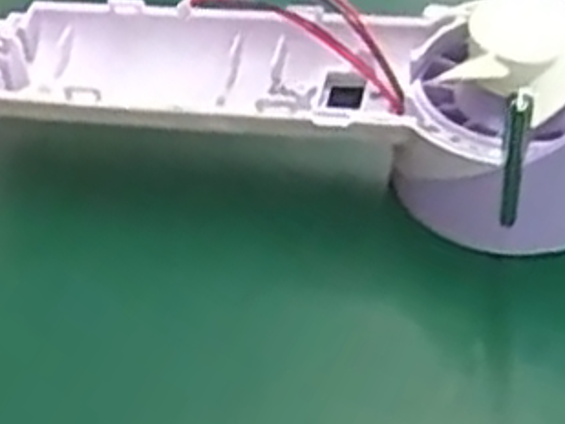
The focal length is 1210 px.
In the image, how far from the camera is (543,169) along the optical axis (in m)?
0.287

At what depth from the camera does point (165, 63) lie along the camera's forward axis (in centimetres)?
32.3

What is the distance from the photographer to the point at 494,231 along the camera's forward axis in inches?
11.76

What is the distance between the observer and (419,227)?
1.018 ft

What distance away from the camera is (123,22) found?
32.8 centimetres

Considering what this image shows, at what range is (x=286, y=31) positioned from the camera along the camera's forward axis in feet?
1.034

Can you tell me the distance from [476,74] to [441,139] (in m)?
0.018

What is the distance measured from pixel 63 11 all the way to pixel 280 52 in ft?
0.204

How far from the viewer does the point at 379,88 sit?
30.7cm

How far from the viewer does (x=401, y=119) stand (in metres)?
0.290

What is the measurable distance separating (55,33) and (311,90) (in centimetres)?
7.3

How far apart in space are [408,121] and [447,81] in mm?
15

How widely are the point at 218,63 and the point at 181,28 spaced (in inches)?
0.62

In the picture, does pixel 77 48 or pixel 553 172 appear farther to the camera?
pixel 77 48

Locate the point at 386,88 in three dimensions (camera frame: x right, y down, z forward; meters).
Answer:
(0.026, -0.031, 0.306)

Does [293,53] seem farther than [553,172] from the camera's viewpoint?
Yes

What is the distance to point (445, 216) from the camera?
30.3 cm

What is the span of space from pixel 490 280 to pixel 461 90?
0.048 metres

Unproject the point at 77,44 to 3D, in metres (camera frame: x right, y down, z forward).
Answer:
(-0.056, -0.046, 0.333)

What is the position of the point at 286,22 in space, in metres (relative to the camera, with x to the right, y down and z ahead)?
(0.001, -0.049, 0.313)
